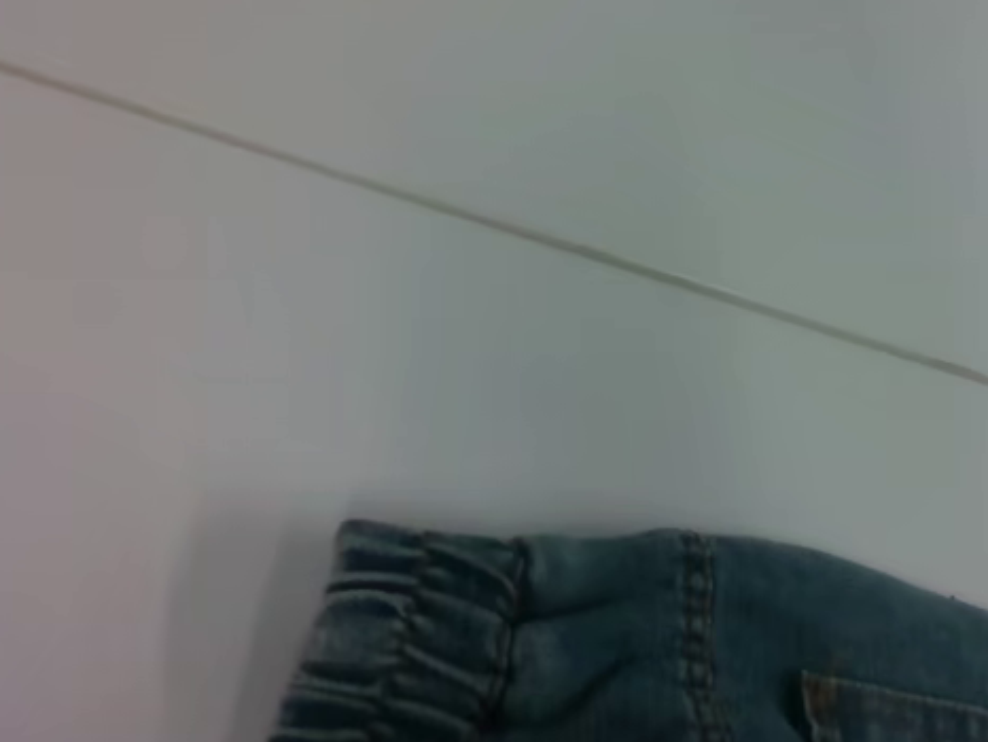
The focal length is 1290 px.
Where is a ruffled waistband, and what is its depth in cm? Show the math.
Pixel: (393, 679)
Edge pixels: (303, 657), (485, 719)
Span in the image = √((485 - 303)² + (719 - 657)²) = 192 px
Actual span ≈ 4.1 cm
Distance = focal length × actual span / span in the image = 1290 × 4.1 / 192 = 27.5 cm
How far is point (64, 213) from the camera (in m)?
0.289
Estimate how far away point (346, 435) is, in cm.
30.1
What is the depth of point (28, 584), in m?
0.246
